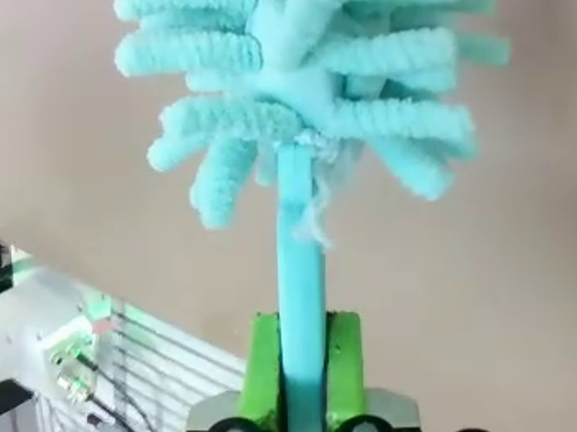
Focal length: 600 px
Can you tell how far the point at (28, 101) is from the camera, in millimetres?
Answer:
I'd estimate 576 millimetres.
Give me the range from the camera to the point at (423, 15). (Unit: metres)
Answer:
0.106 metres.
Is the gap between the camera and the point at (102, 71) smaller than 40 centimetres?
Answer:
no
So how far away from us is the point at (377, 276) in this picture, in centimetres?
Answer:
41.7 centimetres, roughly.
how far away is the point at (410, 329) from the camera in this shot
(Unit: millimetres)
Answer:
It's roughly 414 millimetres from the lens.
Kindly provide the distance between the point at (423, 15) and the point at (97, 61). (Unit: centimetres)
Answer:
Close to 45.9 centimetres.
